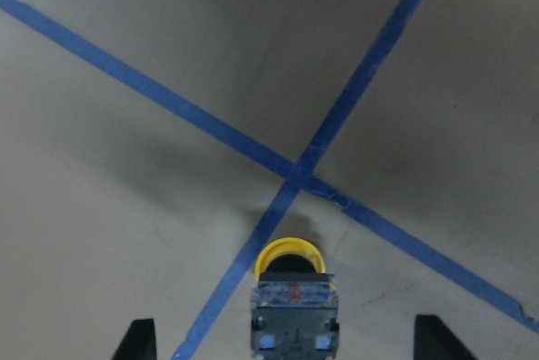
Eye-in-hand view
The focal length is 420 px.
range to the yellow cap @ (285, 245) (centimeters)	23.6
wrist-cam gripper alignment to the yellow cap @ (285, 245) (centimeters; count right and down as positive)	(0.8, -0.9)
